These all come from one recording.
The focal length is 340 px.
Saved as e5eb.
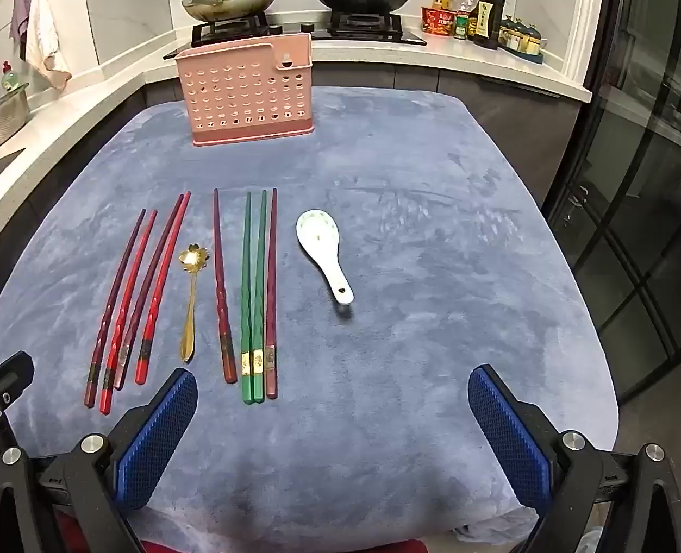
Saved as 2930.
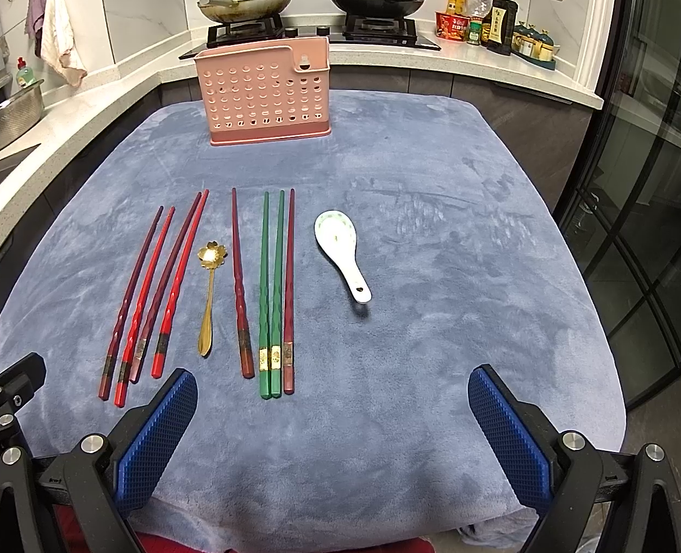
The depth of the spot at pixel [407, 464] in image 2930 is 7.6 inches.
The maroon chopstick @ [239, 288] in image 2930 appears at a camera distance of 11.2 inches.
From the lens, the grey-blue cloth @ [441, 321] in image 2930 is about 10.5 inches away.
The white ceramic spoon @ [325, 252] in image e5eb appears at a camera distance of 11.8 inches.
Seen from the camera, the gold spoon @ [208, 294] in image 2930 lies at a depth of 11.2 inches.
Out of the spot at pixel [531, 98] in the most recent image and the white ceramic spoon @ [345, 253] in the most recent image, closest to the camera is the white ceramic spoon @ [345, 253] in the most recent image.
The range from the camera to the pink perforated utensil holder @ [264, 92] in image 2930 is 16.0 inches.
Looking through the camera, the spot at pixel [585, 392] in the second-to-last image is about 8.5 inches away.
